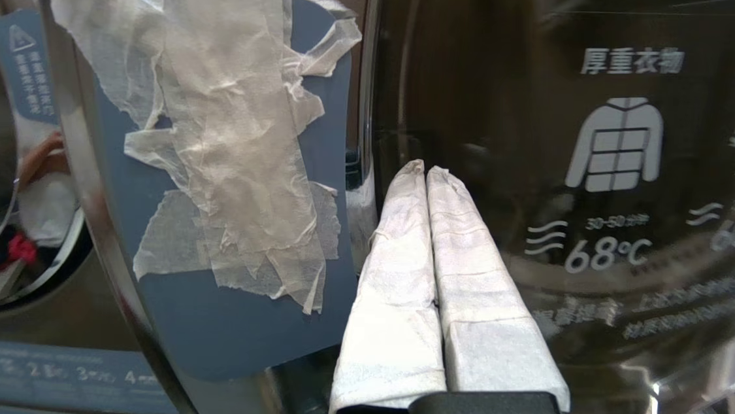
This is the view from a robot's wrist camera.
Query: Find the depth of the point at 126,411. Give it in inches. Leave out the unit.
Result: 21.8
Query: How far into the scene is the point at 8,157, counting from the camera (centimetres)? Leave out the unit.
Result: 46.8
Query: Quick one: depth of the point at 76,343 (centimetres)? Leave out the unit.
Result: 52.9
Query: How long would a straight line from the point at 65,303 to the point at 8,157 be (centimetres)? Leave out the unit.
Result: 17.2
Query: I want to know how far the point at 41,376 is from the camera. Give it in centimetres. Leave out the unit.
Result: 56.3
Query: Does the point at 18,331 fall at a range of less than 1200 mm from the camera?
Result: yes
